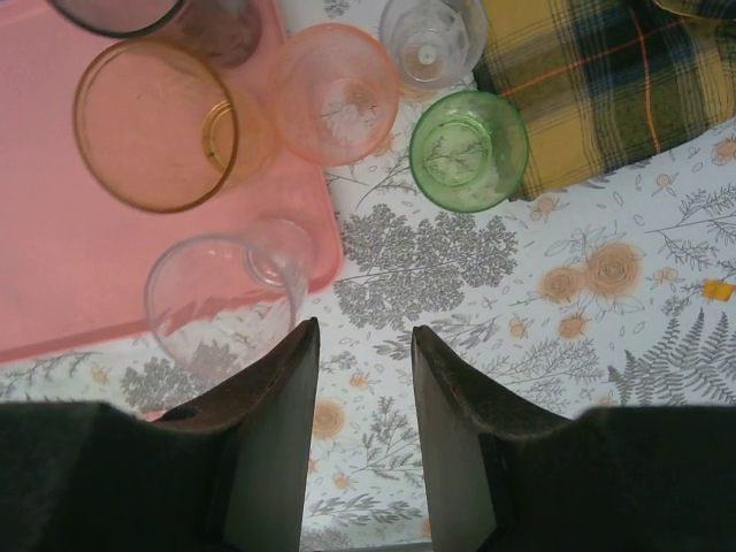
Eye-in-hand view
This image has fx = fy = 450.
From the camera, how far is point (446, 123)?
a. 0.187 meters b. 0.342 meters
b. 0.342 meters
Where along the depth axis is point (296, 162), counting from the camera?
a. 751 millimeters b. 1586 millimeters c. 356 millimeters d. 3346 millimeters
c. 356 millimeters
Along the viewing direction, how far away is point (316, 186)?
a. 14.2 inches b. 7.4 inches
a. 14.2 inches
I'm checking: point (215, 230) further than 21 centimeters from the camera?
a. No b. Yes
b. Yes
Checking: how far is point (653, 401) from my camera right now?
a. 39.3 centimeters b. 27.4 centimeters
a. 39.3 centimeters
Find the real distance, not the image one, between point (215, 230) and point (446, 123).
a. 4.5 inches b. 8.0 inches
b. 8.0 inches
